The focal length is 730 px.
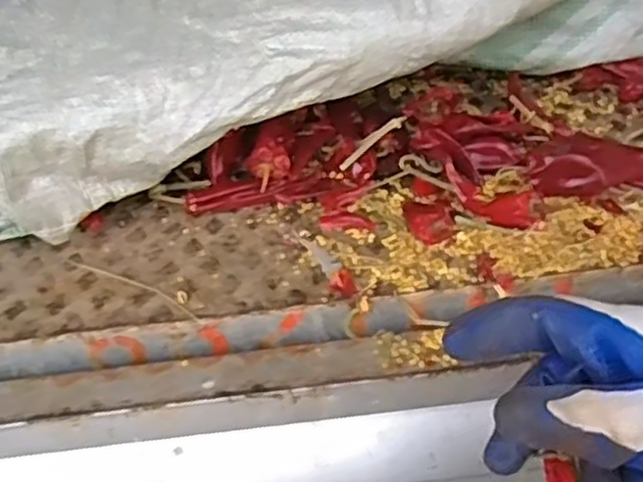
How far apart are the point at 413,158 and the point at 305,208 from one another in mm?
82

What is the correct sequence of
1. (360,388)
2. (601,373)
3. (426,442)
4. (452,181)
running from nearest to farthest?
1. (601,373)
2. (360,388)
3. (426,442)
4. (452,181)

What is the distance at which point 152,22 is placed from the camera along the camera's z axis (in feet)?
1.465

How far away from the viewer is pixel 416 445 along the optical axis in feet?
1.422

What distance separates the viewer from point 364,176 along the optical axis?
0.500 m

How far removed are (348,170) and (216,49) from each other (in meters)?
0.125

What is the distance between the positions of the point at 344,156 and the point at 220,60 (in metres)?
0.112

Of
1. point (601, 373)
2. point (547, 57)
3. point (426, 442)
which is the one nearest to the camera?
point (601, 373)

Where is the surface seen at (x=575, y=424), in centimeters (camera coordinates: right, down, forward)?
(8.5, 6.2, 24.4)

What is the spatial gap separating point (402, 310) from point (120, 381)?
16.4 centimetres

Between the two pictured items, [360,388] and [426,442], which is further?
[426,442]

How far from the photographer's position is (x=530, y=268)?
16.78 inches

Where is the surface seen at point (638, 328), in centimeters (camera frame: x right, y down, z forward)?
(11.8, 3.3, 27.0)

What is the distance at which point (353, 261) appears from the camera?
449 millimetres

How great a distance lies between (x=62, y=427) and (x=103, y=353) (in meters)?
0.057

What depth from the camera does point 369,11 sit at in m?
0.450

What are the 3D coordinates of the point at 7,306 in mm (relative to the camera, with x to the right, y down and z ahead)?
(-192, 40, 451)

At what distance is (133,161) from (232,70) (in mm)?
80

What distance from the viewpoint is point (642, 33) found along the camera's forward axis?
0.556 m

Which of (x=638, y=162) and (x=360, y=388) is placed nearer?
(x=360, y=388)

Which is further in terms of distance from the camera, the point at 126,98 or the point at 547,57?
the point at 547,57

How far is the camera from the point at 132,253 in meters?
0.485

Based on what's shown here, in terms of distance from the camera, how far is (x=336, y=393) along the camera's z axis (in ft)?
1.281
